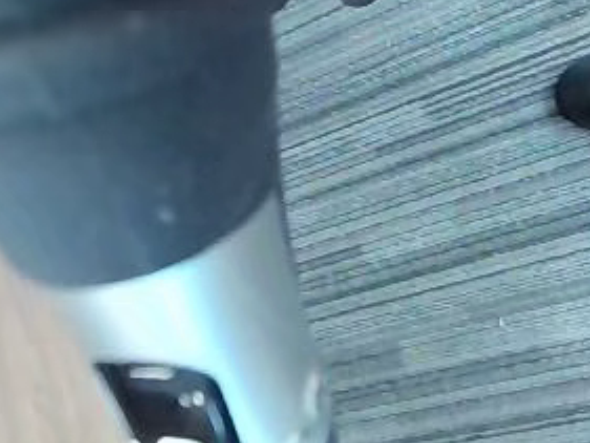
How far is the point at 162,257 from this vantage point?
2.70 inches

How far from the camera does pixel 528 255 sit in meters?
0.583

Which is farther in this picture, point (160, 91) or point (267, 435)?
point (267, 435)

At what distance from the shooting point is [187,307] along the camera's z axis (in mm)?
71

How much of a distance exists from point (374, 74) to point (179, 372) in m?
0.570

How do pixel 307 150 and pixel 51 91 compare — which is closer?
pixel 51 91

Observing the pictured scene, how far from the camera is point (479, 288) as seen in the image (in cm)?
60.4

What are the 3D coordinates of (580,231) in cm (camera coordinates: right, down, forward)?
(24.9, 0.7, 56.5)

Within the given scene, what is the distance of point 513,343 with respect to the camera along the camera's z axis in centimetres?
59.8

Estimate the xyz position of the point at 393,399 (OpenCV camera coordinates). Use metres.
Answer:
(0.096, 0.171, 0.649)

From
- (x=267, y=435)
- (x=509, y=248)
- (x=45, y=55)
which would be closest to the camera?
(x=45, y=55)

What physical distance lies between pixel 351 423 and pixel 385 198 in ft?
0.750

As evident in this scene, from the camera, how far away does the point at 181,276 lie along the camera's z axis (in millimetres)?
70

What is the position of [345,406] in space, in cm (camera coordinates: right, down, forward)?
(5.0, 18.2, 66.9)

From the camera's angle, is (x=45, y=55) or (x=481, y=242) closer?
(x=45, y=55)

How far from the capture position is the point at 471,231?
599mm

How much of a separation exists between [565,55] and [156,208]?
1.848ft

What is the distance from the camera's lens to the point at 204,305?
0.236ft

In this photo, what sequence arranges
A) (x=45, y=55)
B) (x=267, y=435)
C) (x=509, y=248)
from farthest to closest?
(x=509, y=248) > (x=267, y=435) > (x=45, y=55)

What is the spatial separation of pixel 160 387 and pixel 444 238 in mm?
556

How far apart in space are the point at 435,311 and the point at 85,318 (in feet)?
1.887

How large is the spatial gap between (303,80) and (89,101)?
600 mm

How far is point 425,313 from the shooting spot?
0.625 meters
